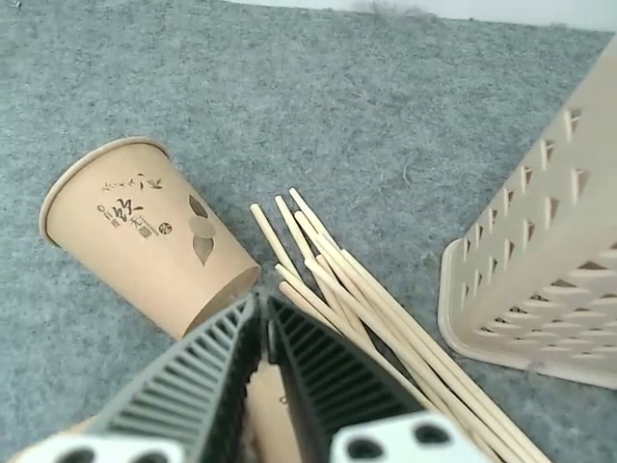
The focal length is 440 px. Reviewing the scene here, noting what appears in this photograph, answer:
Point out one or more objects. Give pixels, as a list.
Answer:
- fallen cup (135, 232)

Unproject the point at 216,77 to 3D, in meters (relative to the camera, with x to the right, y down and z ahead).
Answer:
(-0.058, -0.105, 0.303)

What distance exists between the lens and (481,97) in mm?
305

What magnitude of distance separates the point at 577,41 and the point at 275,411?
1.134ft

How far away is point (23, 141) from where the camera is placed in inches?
10.96

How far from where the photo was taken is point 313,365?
0.096 meters

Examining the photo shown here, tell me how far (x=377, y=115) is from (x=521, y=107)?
100mm

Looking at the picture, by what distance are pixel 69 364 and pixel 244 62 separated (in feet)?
0.719

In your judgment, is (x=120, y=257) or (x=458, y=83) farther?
(x=458, y=83)

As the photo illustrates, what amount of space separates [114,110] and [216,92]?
68mm

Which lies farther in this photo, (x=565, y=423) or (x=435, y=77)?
(x=435, y=77)

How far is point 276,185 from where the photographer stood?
0.272 m

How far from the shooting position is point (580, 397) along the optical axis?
22.3 centimetres

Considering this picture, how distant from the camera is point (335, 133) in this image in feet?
0.946

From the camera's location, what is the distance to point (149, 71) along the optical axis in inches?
11.92

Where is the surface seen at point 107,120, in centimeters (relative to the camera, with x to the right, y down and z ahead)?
(-12.5, -7.2, 28.6)

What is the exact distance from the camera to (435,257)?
0.844 ft
